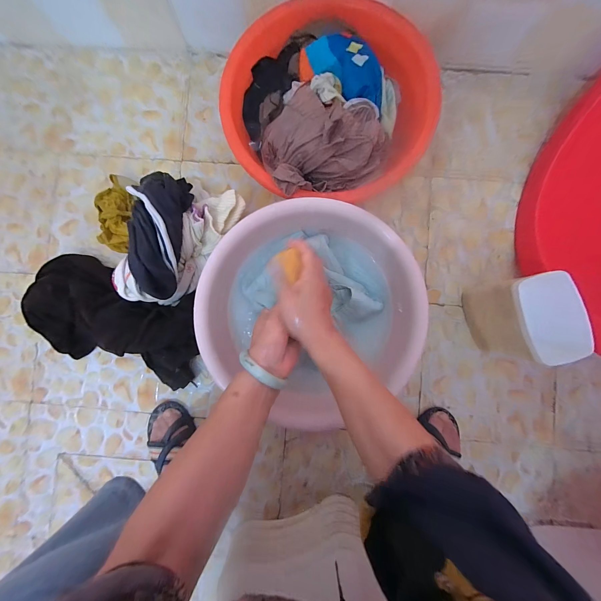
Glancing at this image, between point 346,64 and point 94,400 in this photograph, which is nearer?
point 346,64

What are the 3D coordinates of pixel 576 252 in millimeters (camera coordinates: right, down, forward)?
(771, -135, 732)

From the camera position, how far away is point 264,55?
1.707 feet

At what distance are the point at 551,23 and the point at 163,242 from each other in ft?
2.97

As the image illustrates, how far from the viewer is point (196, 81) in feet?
2.09

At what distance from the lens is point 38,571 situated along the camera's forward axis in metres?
0.24

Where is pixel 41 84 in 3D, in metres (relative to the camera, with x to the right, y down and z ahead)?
(-0.620, -0.517, 0.628)

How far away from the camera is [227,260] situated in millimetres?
470

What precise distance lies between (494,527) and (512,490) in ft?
1.70

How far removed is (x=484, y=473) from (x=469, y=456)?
3.9cm

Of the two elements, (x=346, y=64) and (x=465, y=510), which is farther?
(x=346, y=64)

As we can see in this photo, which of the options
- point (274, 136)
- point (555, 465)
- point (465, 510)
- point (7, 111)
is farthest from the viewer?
point (7, 111)

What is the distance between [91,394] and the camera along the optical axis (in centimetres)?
59.9

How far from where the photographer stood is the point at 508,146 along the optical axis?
595mm

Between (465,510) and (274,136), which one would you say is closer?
(465,510)

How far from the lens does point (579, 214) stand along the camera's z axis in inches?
28.43

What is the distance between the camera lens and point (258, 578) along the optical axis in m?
0.47

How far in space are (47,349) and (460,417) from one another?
0.95 m

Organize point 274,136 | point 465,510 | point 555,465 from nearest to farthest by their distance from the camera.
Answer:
point 465,510, point 274,136, point 555,465

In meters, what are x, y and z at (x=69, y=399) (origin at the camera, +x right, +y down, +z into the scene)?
(-0.534, 0.229, 0.606)

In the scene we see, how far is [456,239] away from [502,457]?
1.597 ft

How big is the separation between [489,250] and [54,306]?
3.124ft

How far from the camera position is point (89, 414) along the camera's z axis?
23.72 inches
